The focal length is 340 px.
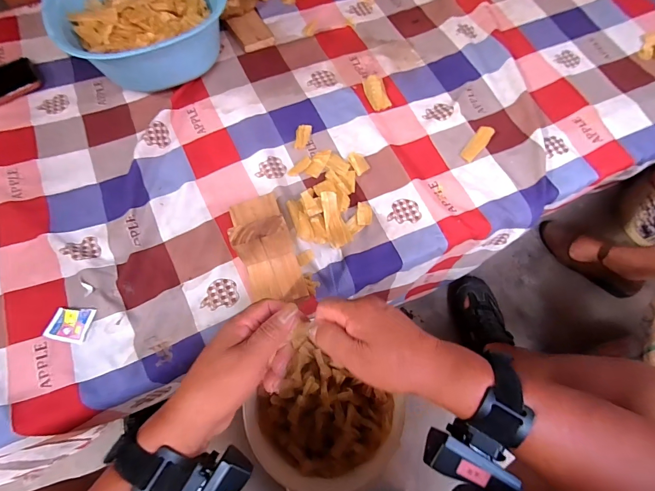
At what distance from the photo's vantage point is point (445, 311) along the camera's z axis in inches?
31.68

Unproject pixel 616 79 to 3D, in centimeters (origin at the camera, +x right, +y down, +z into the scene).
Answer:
(50.2, -28.8, 58.2)

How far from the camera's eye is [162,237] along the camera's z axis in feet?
1.585

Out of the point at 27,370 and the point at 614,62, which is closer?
the point at 27,370

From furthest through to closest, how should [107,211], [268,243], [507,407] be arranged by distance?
[107,211] > [268,243] > [507,407]

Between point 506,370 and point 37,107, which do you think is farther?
point 37,107

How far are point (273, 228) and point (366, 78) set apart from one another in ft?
1.194

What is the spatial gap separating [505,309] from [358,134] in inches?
22.51

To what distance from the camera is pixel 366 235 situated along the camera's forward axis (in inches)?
19.16

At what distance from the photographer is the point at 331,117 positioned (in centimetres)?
55.9

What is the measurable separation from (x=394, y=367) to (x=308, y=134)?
1.317 feet

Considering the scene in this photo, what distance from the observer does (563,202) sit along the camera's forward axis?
593mm

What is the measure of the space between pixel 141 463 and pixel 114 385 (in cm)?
19.3

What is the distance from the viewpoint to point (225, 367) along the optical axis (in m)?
0.278

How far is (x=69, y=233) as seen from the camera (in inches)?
18.88

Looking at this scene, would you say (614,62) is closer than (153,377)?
No

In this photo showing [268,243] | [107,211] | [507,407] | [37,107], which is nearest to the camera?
[507,407]

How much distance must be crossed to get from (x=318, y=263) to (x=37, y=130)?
0.513 m

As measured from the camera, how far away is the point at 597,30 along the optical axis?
629mm

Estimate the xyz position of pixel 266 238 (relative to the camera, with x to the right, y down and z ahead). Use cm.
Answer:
(-7.0, -0.8, 38.9)

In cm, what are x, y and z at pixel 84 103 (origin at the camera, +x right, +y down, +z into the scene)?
(-41.0, -24.0, 56.6)

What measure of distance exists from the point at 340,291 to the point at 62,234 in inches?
15.91

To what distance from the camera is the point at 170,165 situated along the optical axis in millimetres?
531
